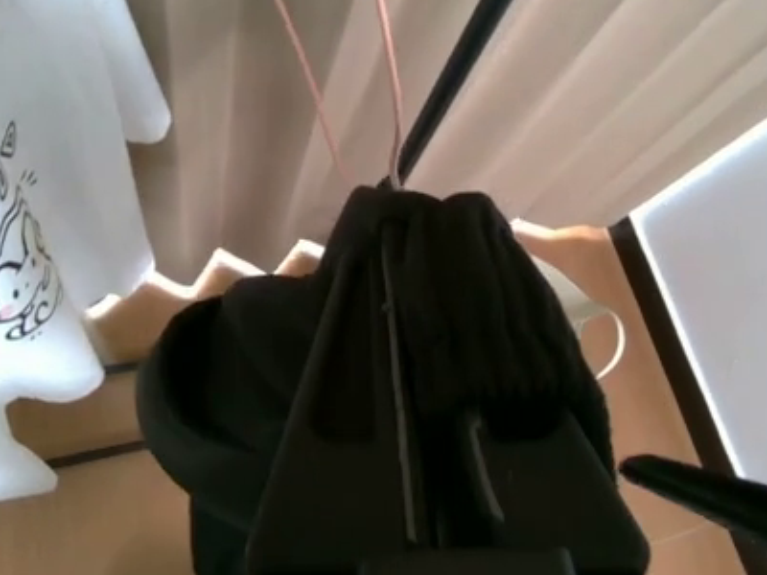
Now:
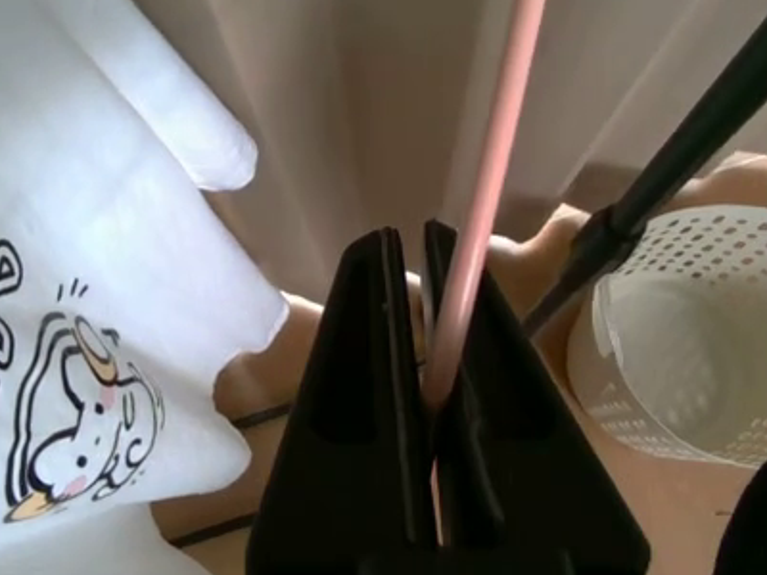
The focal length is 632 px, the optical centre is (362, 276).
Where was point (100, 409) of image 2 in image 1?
[34, 263]
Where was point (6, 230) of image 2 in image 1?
[16, 115]
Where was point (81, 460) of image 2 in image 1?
[15, 293]
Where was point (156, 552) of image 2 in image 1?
[11, 440]
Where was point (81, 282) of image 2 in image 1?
[35, 175]
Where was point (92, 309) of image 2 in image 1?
[35, 198]
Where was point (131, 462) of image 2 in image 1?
[37, 318]
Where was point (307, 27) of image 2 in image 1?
[216, 45]
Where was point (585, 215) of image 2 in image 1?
hidden
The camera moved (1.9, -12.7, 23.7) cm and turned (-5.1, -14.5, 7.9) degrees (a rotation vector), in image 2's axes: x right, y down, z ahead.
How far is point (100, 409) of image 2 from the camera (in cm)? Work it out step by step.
Match in image 1: (34, 263)
Lens distortion: small
With the camera's turn undone = (34, 263) rotated by (5.1, 14.5, -7.9) degrees = (213, 241)
Shift in y = 241 − 409 = -168 px
Pixels from centre = 241 − 276 = -35 px
Depth = (focal length × move down − pixels from centre × move ahead) ÷ shift = (632 × (-12.7) − (-35) × 23.7) ÷ (-168) = (-8026.4 − (-829.5)) ÷ (-168) = -7196.9 ÷ (-168) = 42.8 cm
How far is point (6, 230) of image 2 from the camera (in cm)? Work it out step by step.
Match in image 1: (16, 115)
Lens distortion: small
With the camera's turn undone = (16, 115) rotated by (5.1, 14.5, -7.9) degrees = (176, 108)
Shift in x = 176 − 6 = 170 px
Pixels from centre = 176 − 362 = -186 px
Depth = (focal length × move right − pixels from centre × move ahead) ÷ shift = (632 × 1.9 − (-186) × 23.7) ÷ 170 = (1200.8 − (-4408.2)) ÷ 170 = 5609 ÷ 170 = 33.0 cm
